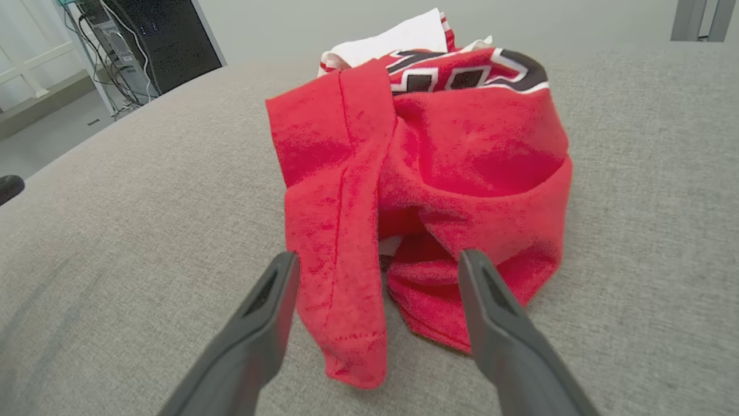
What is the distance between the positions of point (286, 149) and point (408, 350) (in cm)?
9.6

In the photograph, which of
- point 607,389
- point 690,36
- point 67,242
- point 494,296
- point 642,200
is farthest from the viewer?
point 690,36

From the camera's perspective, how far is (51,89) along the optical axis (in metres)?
1.948

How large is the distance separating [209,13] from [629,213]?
106.6 cm

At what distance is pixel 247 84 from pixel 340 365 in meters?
0.406

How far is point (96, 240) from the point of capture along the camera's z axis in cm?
27.7

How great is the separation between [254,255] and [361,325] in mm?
110

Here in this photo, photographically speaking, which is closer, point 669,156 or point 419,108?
point 419,108

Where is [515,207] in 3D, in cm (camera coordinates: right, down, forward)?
(4.8, 0.0, 12.9)

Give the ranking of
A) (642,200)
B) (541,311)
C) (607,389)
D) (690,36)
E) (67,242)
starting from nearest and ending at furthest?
(607,389) → (541,311) → (642,200) → (67,242) → (690,36)

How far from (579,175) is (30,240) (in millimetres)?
398

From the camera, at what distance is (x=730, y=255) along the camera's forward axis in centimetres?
14.3

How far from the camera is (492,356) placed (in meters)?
0.079

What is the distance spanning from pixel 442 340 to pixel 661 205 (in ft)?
0.374

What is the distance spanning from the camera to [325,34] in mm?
846

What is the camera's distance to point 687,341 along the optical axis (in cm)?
12.6

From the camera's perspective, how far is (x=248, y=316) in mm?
83

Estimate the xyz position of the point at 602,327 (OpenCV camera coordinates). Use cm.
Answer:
(8.3, 4.3, 13.6)

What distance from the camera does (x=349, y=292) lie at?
128 mm

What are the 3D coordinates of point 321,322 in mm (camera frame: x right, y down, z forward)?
(-16, 38, 129)

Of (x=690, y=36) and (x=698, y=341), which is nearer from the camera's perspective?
(x=698, y=341)

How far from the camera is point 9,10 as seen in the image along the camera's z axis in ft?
5.912

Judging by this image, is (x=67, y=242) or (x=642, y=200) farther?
(x=67, y=242)
